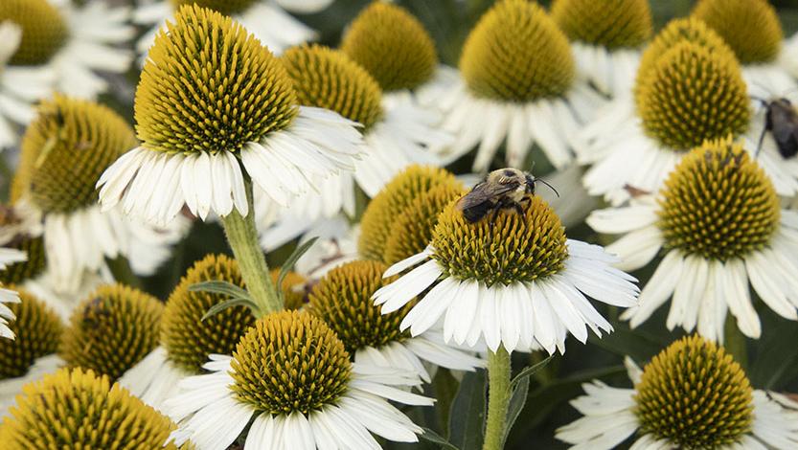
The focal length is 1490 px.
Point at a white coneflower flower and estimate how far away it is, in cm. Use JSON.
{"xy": [508, 281], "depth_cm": 35.1}
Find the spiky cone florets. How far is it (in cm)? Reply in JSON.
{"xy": [501, 244], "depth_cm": 35.0}
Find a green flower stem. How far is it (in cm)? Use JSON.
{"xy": [251, 257], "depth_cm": 37.8}
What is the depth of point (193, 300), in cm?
40.8
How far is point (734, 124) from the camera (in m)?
0.492
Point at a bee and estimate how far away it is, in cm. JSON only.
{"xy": [499, 194], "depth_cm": 35.2}
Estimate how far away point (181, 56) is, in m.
0.370
